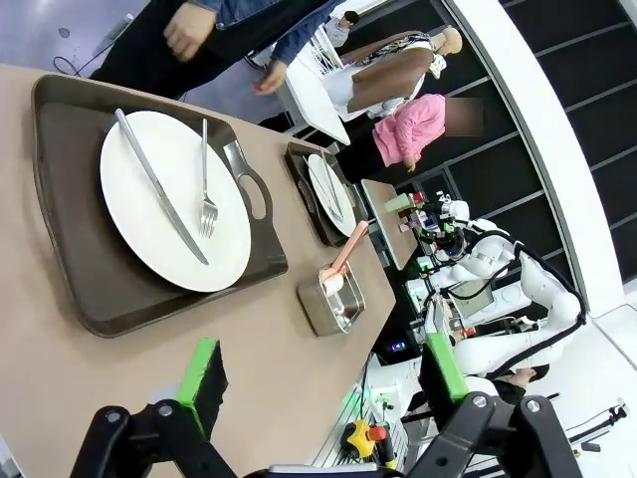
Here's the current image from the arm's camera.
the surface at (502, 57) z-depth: 132.1 in
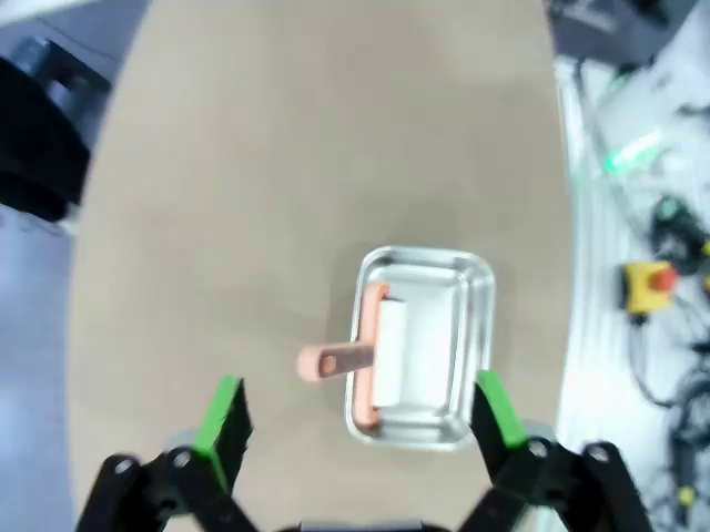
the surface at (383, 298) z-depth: 14.8 in
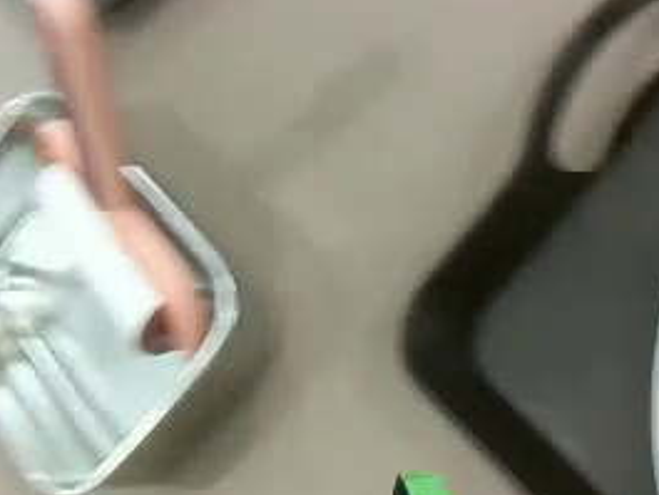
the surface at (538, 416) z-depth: 13.4 in
